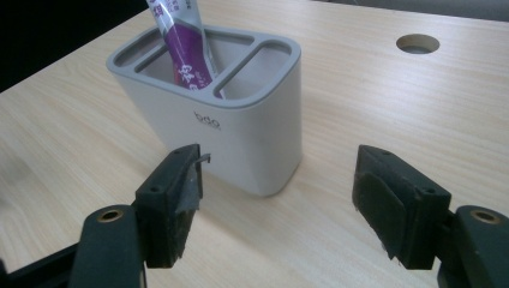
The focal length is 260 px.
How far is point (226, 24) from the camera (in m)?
0.46
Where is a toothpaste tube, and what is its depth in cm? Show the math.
Position in the image: (175, 13)
Endpoints: (168, 46), (203, 34)
Apparent size = √((203 − 168)² + (46 − 34)²) = 37 px
Actual size ≈ 2.8 cm
Distance = focal length × actual size / apparent size = 260 × 2.8 / 37 = 19.7 cm
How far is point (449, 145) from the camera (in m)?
0.23
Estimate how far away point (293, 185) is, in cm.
23.7
